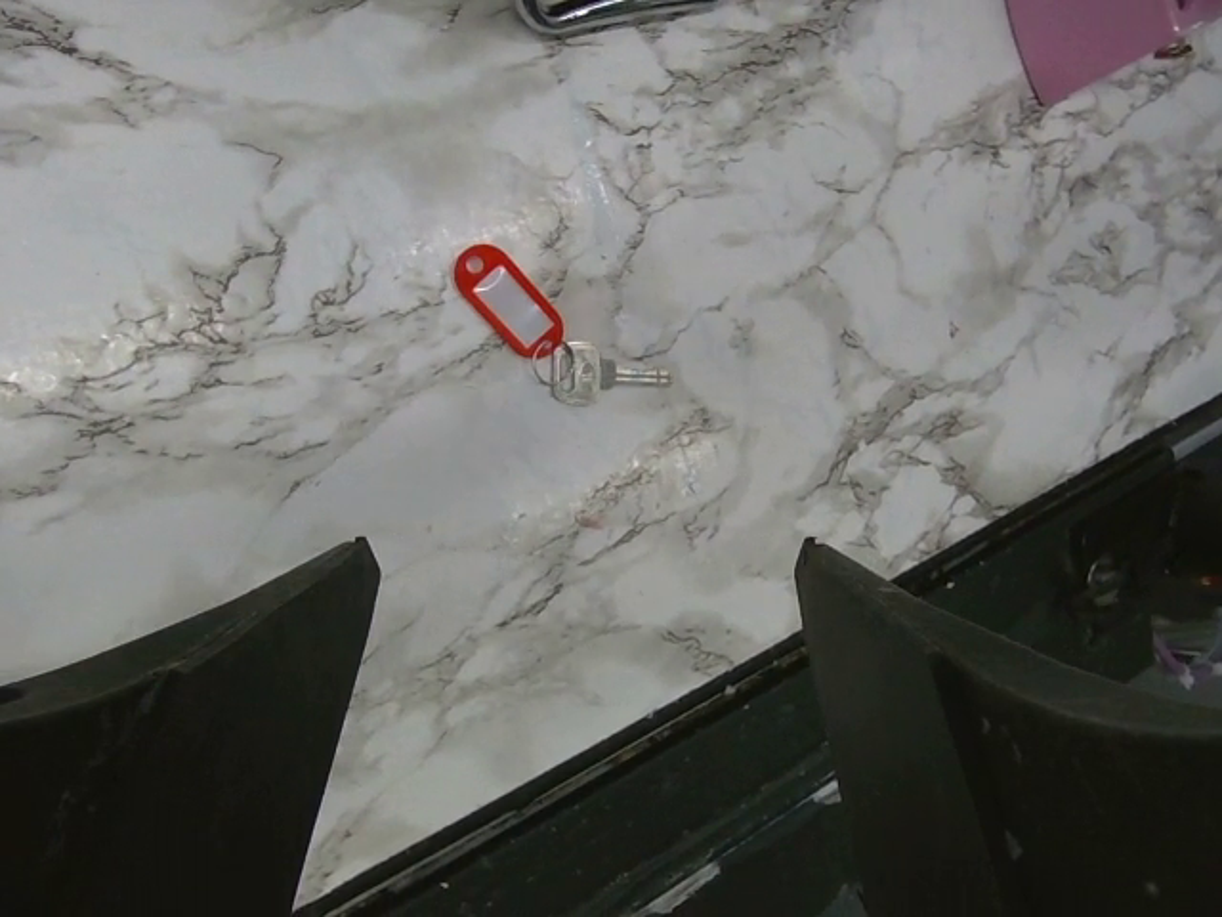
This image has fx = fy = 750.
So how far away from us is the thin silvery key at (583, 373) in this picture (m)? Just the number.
0.299
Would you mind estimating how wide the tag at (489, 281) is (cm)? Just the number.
2.1
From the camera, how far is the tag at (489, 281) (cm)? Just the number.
27.7
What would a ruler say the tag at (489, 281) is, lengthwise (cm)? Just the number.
4.8
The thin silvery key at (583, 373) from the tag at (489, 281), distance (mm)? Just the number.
51
